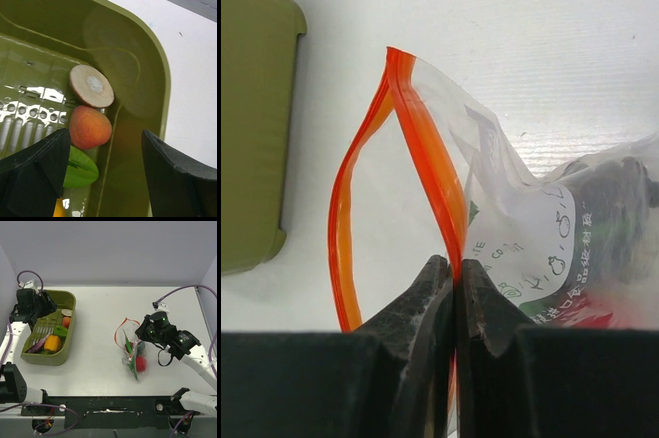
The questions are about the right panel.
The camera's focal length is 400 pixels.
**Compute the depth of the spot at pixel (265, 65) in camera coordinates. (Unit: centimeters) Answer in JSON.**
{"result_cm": 43.1}

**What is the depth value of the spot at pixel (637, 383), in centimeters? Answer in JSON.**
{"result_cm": 3.1}

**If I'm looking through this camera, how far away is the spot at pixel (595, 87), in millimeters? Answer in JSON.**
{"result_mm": 326}

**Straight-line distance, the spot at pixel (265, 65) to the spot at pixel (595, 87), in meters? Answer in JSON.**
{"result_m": 0.336}

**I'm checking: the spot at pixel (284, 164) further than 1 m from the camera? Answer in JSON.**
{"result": false}

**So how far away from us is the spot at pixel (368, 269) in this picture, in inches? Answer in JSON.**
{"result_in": 17.4}

